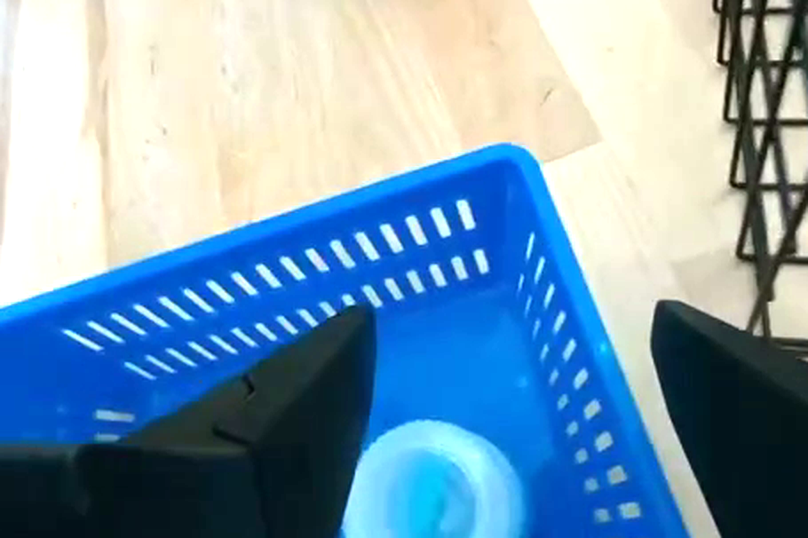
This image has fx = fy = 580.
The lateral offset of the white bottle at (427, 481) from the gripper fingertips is 1.6 centimetres to the left.
